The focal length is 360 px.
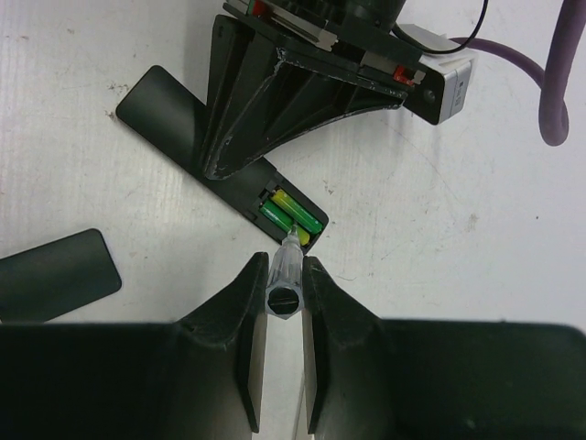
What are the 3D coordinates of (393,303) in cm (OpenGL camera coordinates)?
(8.7, -7.2, -30.7)

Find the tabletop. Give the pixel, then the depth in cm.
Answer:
(439, 230), 33.1 cm

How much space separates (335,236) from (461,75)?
0.446ft

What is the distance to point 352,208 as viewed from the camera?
28.3 cm

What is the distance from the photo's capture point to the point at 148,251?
212mm

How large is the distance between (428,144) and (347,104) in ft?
0.499

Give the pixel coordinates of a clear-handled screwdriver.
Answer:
(285, 291)

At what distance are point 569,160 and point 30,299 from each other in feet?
1.814

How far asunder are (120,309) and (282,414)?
5.46 inches

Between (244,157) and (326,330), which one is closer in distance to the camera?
(326,330)

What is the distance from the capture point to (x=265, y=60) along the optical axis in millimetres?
155

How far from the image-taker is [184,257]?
0.222 metres

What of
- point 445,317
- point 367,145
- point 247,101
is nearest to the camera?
point 247,101

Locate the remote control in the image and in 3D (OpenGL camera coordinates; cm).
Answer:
(163, 103), at (-7.2, 6.5, -20.2)

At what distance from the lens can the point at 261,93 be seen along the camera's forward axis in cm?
16.2

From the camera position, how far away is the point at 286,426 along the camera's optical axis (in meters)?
0.261

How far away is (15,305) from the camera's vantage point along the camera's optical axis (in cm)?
17.7

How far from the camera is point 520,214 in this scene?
39.2cm

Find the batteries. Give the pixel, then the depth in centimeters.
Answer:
[293, 213], 24.3 centimeters

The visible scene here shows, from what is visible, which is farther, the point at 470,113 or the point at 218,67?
the point at 470,113

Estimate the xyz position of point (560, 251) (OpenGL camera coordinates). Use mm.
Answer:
(330, -40, -436)
